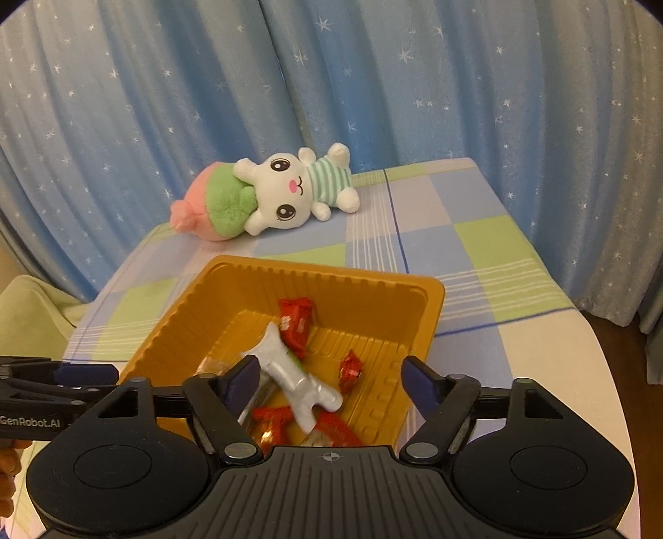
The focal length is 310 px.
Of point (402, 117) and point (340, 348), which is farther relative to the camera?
point (402, 117)

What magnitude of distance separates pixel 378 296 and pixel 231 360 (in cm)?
17.4

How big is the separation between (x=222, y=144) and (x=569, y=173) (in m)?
0.853

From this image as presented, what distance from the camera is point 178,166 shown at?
68.2cm

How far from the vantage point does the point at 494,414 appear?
7.9 centimetres

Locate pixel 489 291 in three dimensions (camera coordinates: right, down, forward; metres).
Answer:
(0.164, 0.004, 0.291)

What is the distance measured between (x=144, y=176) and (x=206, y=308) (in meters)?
0.595

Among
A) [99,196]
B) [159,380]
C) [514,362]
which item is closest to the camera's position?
[514,362]

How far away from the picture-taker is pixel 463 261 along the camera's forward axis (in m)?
0.331

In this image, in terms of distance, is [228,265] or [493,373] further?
[228,265]

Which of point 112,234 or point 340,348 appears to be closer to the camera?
point 340,348

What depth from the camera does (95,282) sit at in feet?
3.363

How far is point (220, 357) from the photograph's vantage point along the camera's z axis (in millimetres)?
331

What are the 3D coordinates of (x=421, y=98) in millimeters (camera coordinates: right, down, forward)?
(179, -373, 511)

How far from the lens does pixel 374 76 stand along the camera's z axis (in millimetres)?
519

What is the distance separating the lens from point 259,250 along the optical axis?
477mm

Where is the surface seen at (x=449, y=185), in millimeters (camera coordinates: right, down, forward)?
(196, -168, 467)

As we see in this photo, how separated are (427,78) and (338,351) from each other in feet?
1.744

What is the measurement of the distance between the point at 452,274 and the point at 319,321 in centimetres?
15.4

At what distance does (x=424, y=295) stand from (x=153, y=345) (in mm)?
273

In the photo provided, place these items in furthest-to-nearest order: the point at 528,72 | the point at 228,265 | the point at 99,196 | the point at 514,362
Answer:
the point at 99,196, the point at 528,72, the point at 228,265, the point at 514,362

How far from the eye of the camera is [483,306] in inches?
11.07

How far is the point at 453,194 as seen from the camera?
1.456ft
